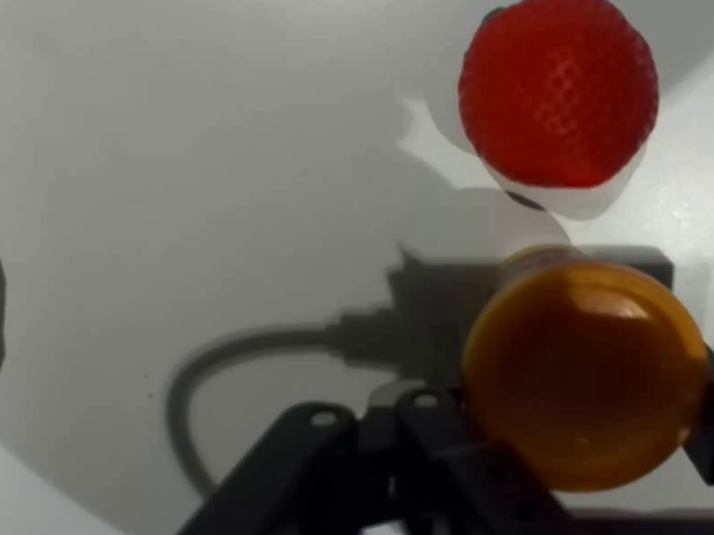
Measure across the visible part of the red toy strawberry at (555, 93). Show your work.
Actual span ≈ 4.4 cm
Edges: (466, 51), (648, 138)
Apparent span = √((648 - 466)² + (138 - 51)²) = 202 px
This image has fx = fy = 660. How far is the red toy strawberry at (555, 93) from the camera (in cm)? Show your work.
Distance = focal length × actual span / apparent span = 660 × 4.4 / 202 = 14.4 cm
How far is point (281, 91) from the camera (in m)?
0.179
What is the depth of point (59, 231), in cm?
19.0
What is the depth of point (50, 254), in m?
0.192
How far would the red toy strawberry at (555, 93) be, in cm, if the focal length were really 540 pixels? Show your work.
Distance = focal length × actual span / apparent span = 540 × 4.4 / 202 = 11.8 cm
